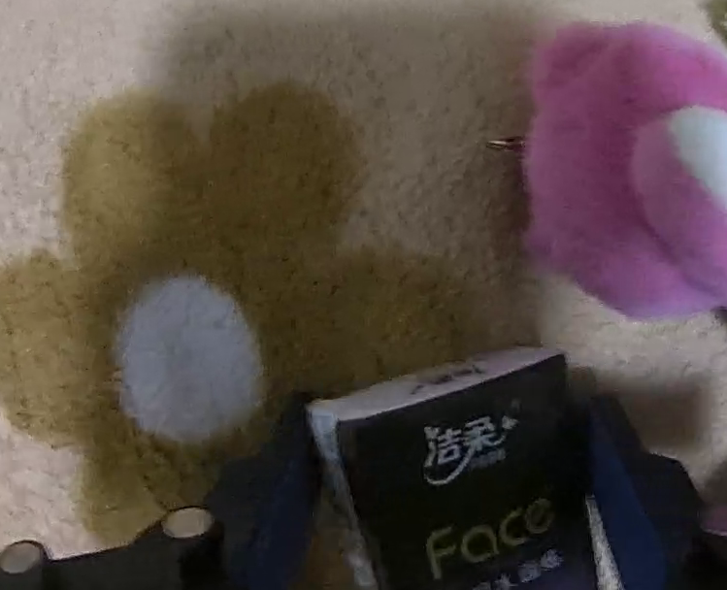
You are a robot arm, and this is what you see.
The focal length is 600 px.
- the spot at pixel (239, 147) compared to the spot at pixel (671, 288), nearer: The spot at pixel (671, 288)
- the spot at pixel (493, 246) distance from lens: 11.9 cm
- nearer item, the spot at pixel (67, 482) vs the spot at pixel (682, 209): The spot at pixel (682, 209)
- depth of the spot at pixel (177, 162): 12.5 cm
- direct distance the spot at pixel (675, 160)–the spot at pixel (493, 246): 5.5 cm
